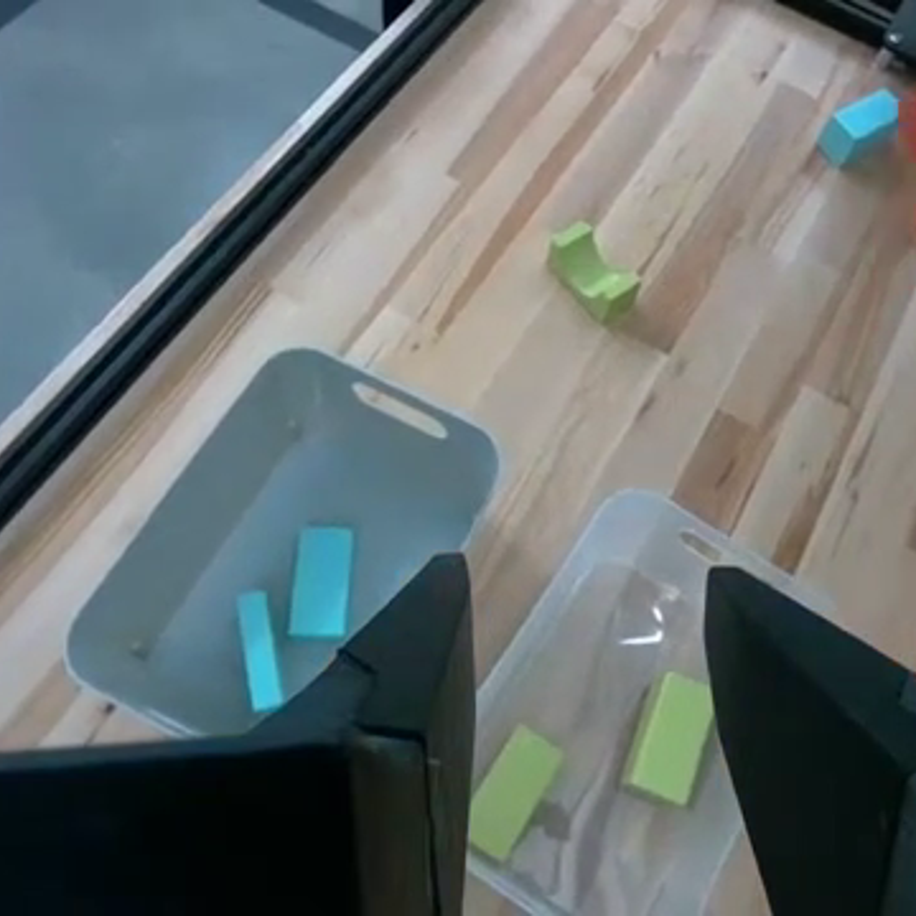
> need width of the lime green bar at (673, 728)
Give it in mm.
34 mm
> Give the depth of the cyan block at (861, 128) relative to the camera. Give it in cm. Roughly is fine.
62 cm
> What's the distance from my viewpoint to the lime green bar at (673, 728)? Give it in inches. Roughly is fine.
17 in
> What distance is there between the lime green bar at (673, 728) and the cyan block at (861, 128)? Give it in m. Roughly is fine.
0.47 m
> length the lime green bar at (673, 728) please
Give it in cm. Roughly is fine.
6 cm
